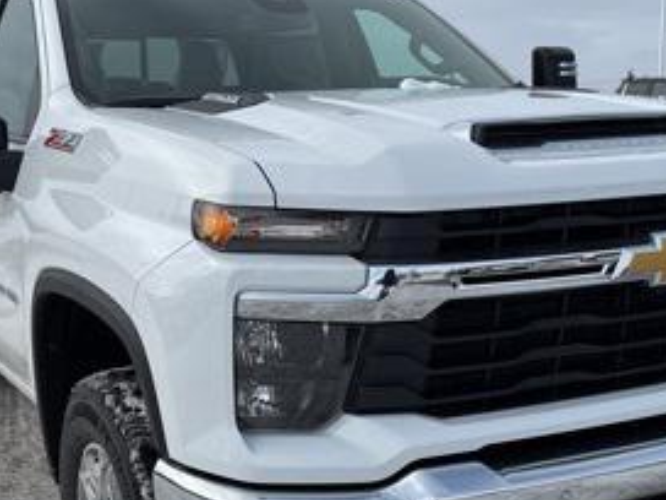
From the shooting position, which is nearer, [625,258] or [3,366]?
[625,258]

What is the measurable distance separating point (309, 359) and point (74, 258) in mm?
942

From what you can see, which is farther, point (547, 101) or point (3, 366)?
point (3, 366)

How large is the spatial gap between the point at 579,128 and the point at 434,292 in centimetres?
68

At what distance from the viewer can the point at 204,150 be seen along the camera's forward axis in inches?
103

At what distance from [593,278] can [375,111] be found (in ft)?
2.49

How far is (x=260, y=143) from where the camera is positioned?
2.68 metres

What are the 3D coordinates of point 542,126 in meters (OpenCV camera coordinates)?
(0.49, -0.29, 2.75)

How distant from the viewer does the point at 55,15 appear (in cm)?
387

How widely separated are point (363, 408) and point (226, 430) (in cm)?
29

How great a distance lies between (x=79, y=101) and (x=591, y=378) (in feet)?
5.70

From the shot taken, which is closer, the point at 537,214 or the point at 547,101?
the point at 537,214

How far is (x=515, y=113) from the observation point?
9.32ft

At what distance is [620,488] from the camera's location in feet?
8.28

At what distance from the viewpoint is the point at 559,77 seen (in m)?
4.55

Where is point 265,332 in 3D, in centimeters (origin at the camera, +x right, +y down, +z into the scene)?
(-14, 17, 242)

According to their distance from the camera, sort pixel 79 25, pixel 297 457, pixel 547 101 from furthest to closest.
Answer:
pixel 79 25, pixel 547 101, pixel 297 457

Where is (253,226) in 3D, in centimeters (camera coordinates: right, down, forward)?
(-16, -5, 244)

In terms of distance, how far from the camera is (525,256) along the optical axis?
2469mm

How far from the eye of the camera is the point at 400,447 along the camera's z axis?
238 cm

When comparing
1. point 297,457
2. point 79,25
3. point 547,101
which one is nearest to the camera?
point 297,457

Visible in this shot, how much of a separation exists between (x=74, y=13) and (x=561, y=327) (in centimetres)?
210

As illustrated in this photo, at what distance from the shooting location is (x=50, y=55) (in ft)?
12.3
